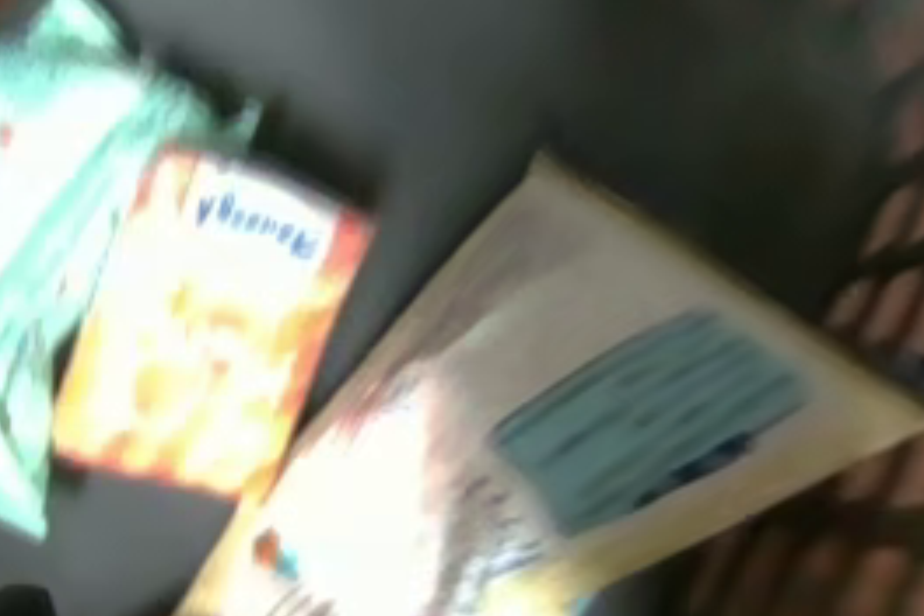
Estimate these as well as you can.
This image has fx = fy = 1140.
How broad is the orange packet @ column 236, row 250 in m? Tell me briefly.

About 0.054 metres.

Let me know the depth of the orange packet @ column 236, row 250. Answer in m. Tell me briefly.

Roughly 0.265 metres from the viewpoint.

